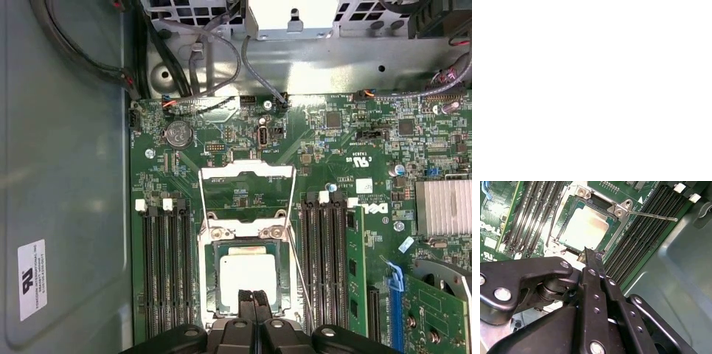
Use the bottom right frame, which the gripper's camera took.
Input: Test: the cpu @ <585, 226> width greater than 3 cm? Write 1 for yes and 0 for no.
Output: 1
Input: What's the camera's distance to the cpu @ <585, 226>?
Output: 20.4 cm
